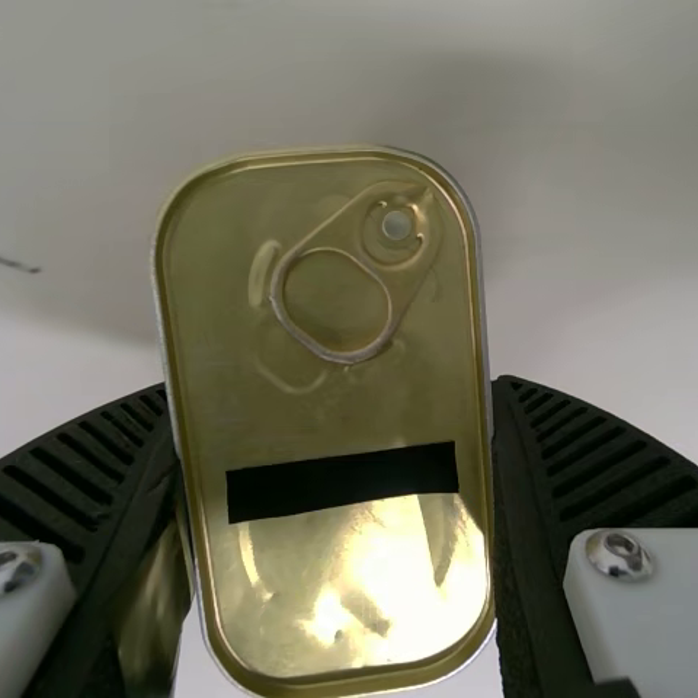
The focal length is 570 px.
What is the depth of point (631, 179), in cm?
16.9
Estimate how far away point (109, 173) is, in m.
0.141
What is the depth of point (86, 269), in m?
0.144
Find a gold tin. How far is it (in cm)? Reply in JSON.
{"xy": [319, 284], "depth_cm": 9.9}
